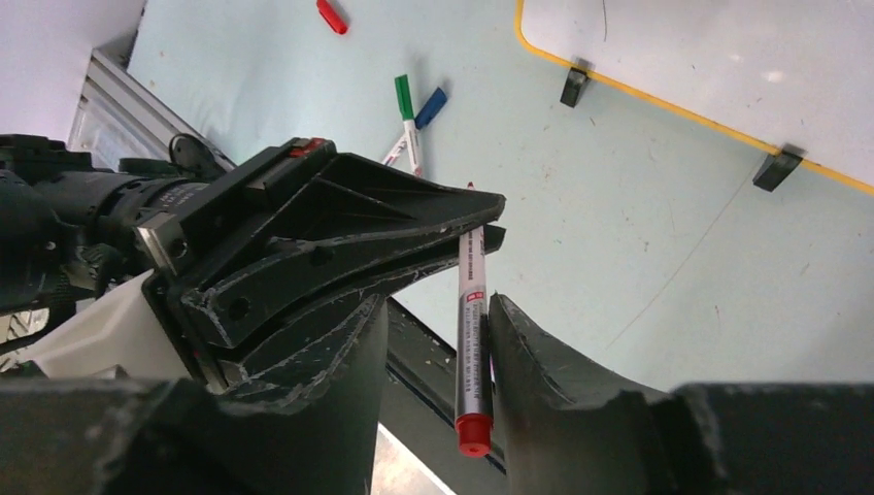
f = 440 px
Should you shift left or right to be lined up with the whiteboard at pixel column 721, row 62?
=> Right
